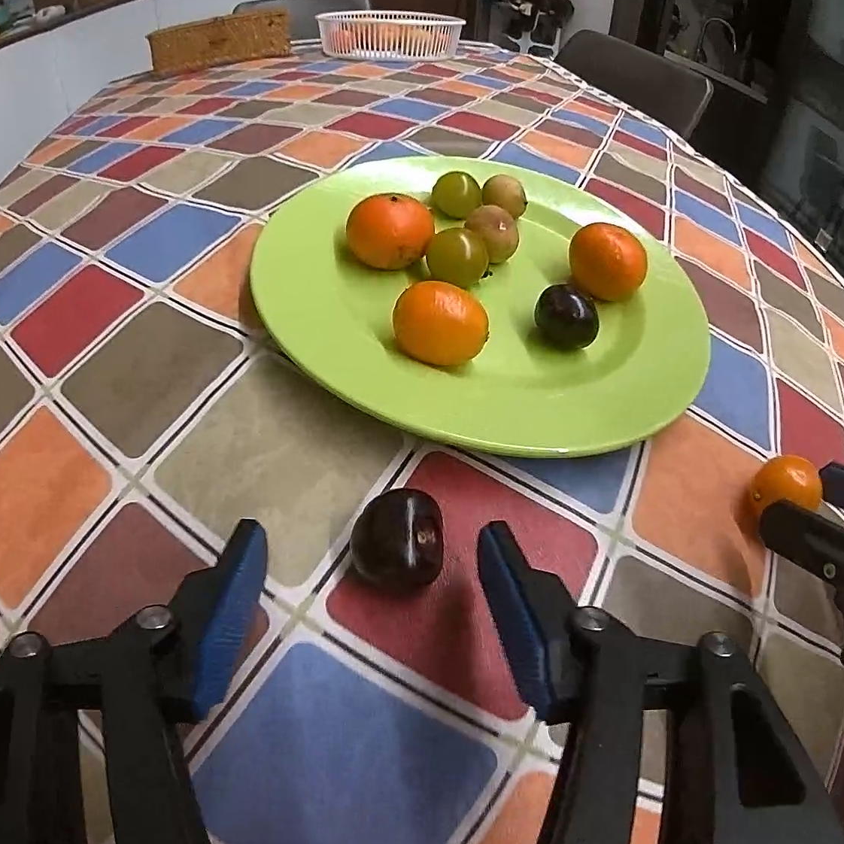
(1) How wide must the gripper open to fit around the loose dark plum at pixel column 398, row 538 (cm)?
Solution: Roughly 2.6 cm
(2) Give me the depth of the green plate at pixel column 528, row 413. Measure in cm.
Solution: Roughly 14.9 cm
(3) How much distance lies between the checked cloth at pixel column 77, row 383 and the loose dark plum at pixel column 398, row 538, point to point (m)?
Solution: Roughly 0.158 m
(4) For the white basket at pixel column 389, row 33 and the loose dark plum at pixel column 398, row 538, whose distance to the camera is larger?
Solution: The white basket
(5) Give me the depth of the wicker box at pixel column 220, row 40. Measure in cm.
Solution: Roughly 58.0 cm
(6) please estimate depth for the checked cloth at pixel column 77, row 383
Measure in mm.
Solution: Roughly 177 mm
